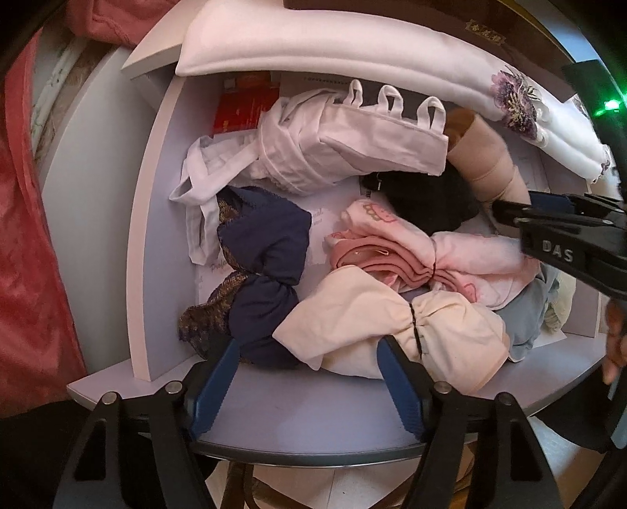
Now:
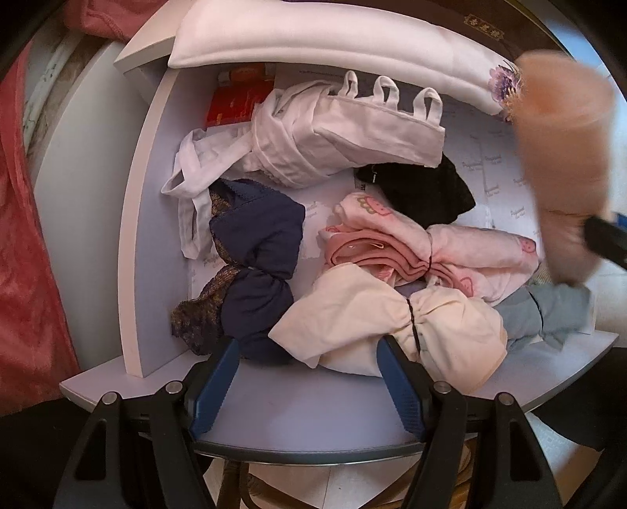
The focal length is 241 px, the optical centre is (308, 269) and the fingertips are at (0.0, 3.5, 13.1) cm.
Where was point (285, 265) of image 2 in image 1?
[292, 271]
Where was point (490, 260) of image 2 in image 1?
[493, 266]
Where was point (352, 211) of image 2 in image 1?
[358, 218]
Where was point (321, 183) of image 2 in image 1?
[327, 191]
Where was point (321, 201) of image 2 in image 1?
[327, 207]
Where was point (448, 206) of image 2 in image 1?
[452, 213]
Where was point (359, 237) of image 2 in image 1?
[364, 244]
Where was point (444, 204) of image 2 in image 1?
[448, 211]
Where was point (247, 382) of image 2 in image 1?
[252, 386]
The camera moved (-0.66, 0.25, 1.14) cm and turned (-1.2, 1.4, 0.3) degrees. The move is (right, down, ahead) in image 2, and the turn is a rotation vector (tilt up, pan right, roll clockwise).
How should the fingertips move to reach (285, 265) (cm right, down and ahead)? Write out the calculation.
In image 1: (292, 271)
Lens distortion: small
Corrected for the turn = (292, 271) rotated by (1.2, -1.4, -0.3) degrees = (286, 266)
Disparity in x = 286 - 285 = 1 px, too small to triangulate
Depth: about 15.8 cm
Right of the camera = (x - centre x) * depth / focal length = (285 - 308) * 15.8 / 241 = -1.5 cm
Down from the camera = (y - centre y) * depth / focal length = (265 - 269) * 15.8 / 241 = -0.3 cm
From the fingertips = (right, down, depth) - fingertips = (-1.5, -0.3, 15.8) - (0.0, 3.5, 13.1) = (-1.5, -3.8, 2.7) cm
Would closing now pinch that exact spot? no
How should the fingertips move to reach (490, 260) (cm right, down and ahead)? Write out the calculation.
In image 1: (493, 266)
Lens distortion: too large to triangulate
Depth: about 14.6 cm
Right of the camera: about 13.9 cm
Down from the camera: about -0.7 cm
From the fingertips = (right, down, depth) - fingertips = (13.9, -0.7, 14.6) - (0.0, 3.5, 13.1) = (13.9, -4.2, 1.5) cm
Would closing now pinch that exact spot? no
